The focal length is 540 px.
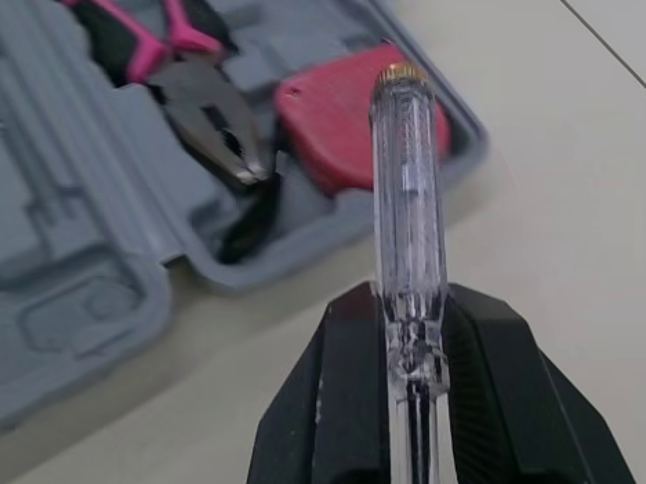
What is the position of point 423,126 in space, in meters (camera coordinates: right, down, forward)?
(0.020, -0.023, 0.106)

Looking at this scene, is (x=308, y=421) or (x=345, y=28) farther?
(x=345, y=28)

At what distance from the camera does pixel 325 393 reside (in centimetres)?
6.6

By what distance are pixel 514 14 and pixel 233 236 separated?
7.13 inches

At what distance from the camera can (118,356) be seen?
0.482 ft

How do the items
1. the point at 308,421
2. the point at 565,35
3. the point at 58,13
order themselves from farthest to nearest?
1. the point at 565,35
2. the point at 58,13
3. the point at 308,421

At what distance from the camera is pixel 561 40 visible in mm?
252

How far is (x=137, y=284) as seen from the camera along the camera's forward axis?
6.16 inches

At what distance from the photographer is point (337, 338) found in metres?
0.076

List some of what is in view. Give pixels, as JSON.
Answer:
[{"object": "clear-handled screwdriver", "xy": [406, 242]}]

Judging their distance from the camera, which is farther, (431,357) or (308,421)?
(431,357)

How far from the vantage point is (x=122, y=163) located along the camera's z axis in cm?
17.3

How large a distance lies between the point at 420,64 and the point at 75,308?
14.9 cm

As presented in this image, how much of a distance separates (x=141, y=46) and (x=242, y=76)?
35 millimetres

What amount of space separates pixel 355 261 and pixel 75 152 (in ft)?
0.306

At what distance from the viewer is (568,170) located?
0.712 ft

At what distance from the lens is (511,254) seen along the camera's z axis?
19.4cm

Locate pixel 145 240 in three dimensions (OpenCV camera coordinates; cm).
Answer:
(-5.1, 0.0, 16.1)
